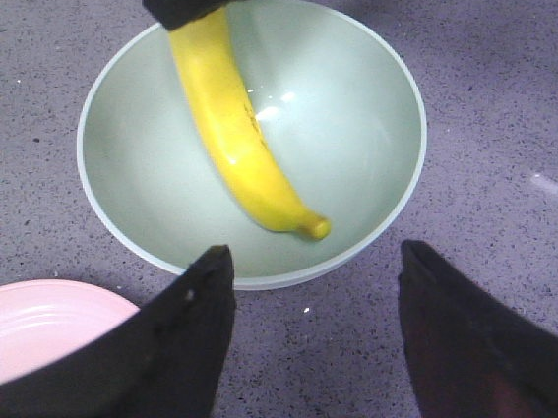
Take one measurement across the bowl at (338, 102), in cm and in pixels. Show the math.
Physical size ≈ 18.9 cm
Edges: (85, 193), (420, 99)
Size in pixels = √((420 − 85)² + (193 − 99)²) = 348 px
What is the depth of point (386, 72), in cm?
31.0
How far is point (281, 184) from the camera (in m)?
0.313
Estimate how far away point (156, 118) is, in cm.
32.1
